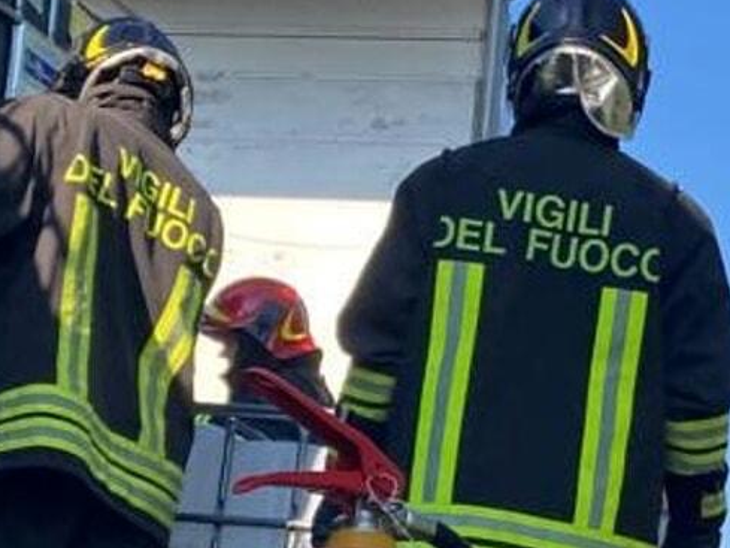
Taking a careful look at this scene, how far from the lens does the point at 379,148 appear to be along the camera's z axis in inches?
251

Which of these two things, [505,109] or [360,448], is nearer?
[360,448]

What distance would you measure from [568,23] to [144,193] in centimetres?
95

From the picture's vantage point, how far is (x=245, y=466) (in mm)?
5021

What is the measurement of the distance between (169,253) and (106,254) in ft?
0.73

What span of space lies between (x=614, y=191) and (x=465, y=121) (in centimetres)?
233

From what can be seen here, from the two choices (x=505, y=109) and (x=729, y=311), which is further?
(x=505, y=109)

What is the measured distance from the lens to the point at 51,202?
402 centimetres

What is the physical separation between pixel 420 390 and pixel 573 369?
30cm

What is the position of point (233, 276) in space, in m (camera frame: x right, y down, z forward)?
(-0.41, 0.01, 6.30)

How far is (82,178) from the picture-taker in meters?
4.05

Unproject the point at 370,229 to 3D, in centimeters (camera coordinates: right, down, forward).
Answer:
(2, -14, 631)

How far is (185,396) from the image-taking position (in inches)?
171

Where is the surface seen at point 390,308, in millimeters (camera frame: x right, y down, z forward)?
(50, 68, 4041)

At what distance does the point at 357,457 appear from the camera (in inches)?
130

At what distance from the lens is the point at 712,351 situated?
402 cm

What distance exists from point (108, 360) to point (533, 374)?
0.85 metres

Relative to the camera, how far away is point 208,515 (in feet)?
16.2

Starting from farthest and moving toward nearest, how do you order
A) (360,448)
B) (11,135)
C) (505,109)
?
(505,109) → (11,135) → (360,448)

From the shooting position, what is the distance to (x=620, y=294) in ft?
13.0

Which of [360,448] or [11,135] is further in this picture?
[11,135]

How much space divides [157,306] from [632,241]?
1.01 meters

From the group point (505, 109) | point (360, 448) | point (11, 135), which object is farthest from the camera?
point (505, 109)
